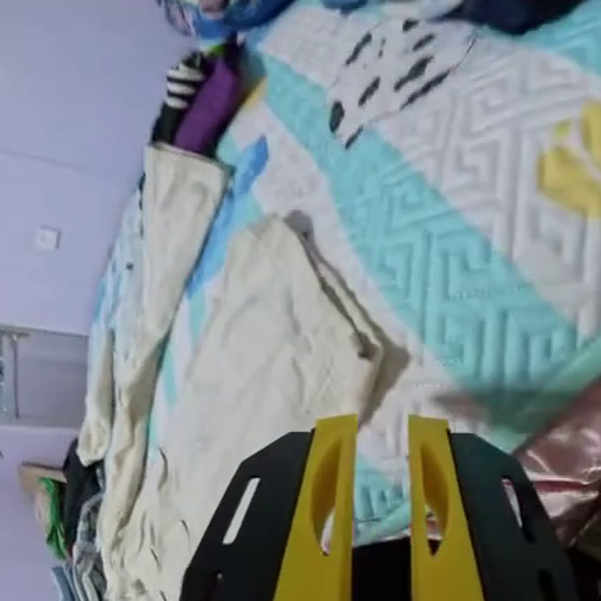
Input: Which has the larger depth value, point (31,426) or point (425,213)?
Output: point (31,426)
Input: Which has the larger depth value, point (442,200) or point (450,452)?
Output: point (442,200)
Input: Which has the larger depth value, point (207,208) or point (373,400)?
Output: point (207,208)
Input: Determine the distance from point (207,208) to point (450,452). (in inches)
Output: 23.2 in
